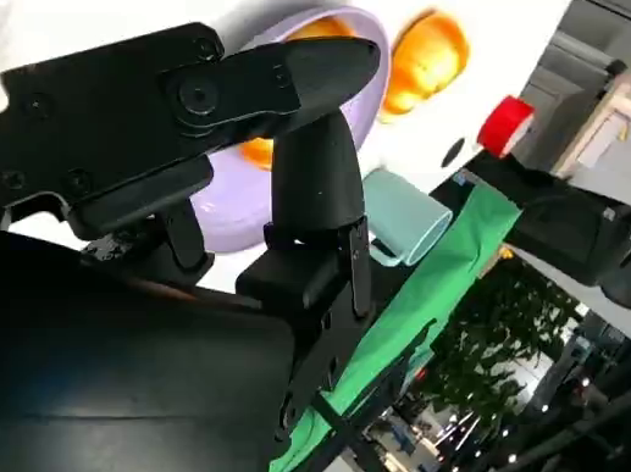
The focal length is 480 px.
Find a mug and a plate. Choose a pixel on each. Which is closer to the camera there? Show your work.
Mug: at (402, 222), depth: about 52.3 cm
Plate: at (223, 222), depth: about 35.9 cm
Depths: 35.9 < 52.3
Closer: plate
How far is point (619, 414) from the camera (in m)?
4.37
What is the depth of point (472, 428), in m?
4.41
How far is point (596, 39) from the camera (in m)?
2.08
